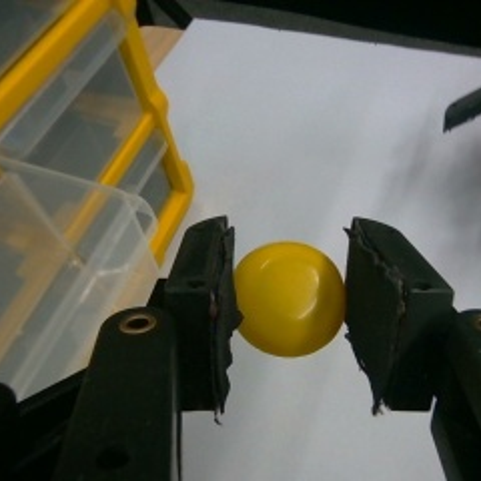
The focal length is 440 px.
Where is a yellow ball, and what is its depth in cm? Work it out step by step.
Position in the image: (291, 291)
Opposite edges: (289, 243), (289, 355)
Size in pixels = 355 - 243 = 112 px
Real size ≈ 2.3 cm
Depth = focal length · real size / size in pixels = 440 · 2.3 / 112 = 9.0 cm
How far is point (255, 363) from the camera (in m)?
0.340
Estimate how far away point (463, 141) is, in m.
0.436
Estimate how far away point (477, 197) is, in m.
0.400
